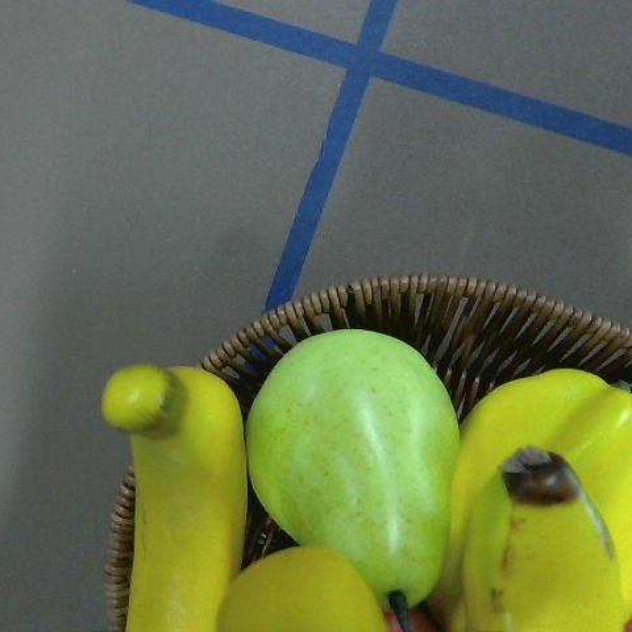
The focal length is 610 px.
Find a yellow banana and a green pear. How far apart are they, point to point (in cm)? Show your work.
Yellow banana: pixel (179, 411), depth ≈ 15.7 cm
Green pear: pixel (352, 431), depth ≈ 18.3 cm
Difference in the image plane ≈ 5.1 cm
Depth difference = 18.3 - 15.7 = 2.6 cm
Distance = √(difference in the image plane² + depth difference²) = √(5.1² + 2.6²) = 5.7 cm
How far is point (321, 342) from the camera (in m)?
0.204
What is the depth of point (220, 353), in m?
0.220
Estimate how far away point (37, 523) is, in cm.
27.8
